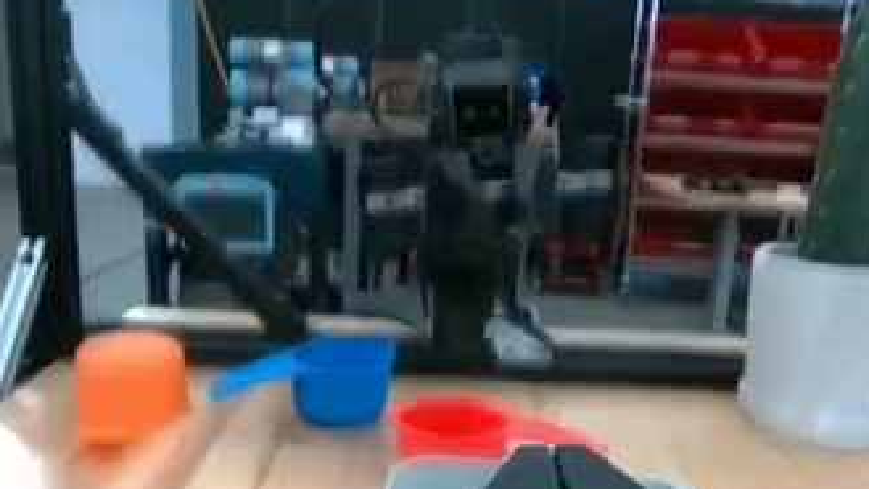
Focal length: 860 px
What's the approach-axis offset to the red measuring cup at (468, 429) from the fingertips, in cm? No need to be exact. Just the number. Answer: 40
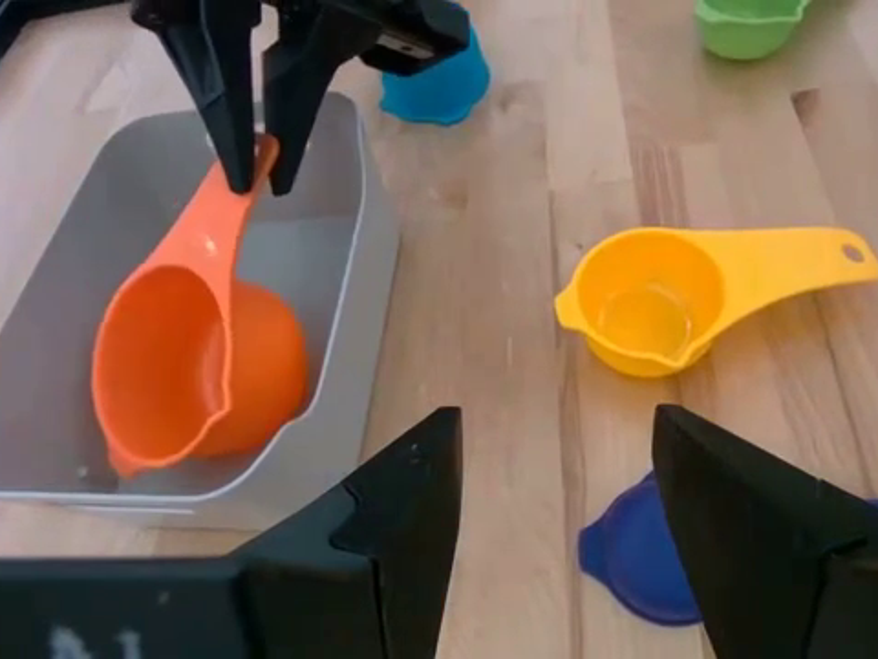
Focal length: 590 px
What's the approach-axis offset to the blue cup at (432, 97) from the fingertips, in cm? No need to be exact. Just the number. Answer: 29
